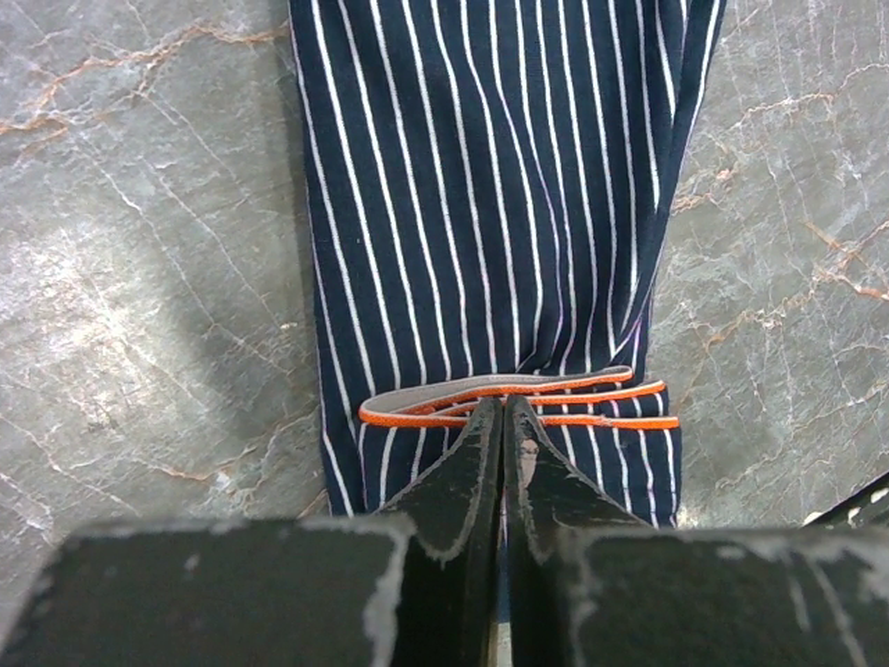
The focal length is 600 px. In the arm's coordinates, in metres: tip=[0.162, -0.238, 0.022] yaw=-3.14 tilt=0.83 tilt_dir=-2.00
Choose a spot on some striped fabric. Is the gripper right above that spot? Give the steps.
Striped fabric: at (503, 111)
Going straight down, the gripper lands at: (479, 396)
Offset right in the image ≈ 0.003 m
Offset up in the image ≈ 0.073 m
Image right, in the arm's axes = (cos(yaw), sin(yaw)) = (cos(-3.14), sin(-3.14)) = (-1.000, -0.002)
Image up, in the arm's axes = (-sin(yaw), cos(yaw)) = (0.002, -1.000)
Move = offset right * image right + offset up * image up = 0.003 * (-1.000, -0.002) + 0.073 * (0.002, -1.000) = (-0.003, -0.073) m
Goal = tip + move = (0.162, -0.238) + (-0.003, -0.073) = (0.159, -0.311) m
Length of the move = sqrt((-0.003)^2 + (-0.073)^2) = 0.073 m
Lined up (within 0.02 m)? 0.073 >= 0.02, so no
